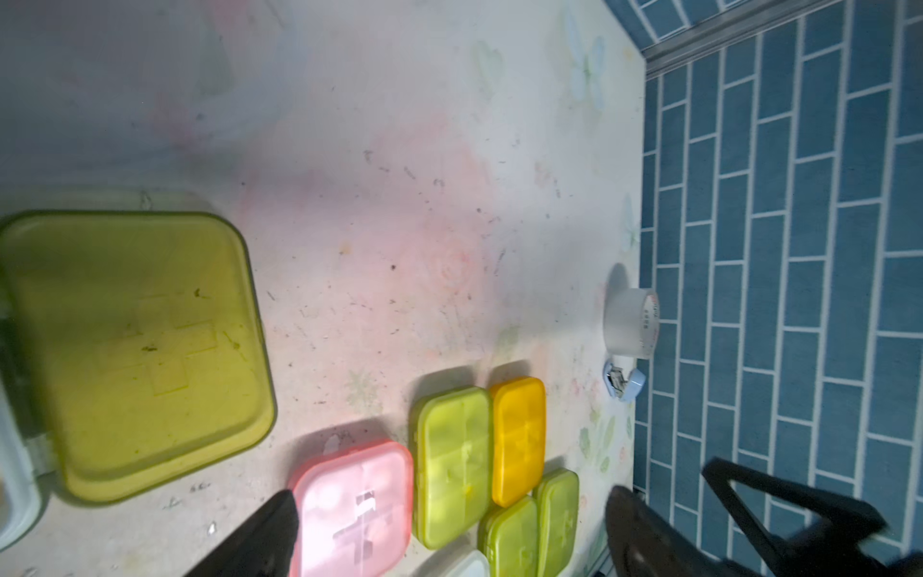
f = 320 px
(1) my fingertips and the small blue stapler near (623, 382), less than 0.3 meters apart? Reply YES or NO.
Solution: NO
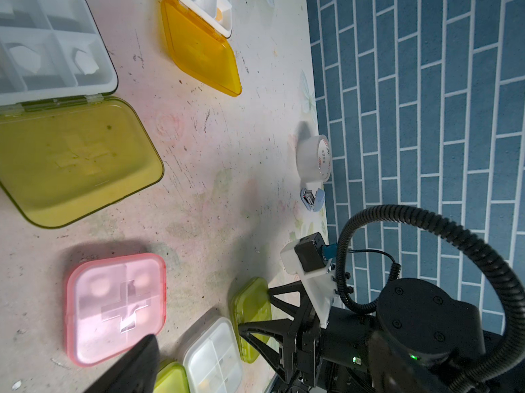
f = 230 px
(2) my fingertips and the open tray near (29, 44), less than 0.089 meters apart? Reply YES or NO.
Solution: NO
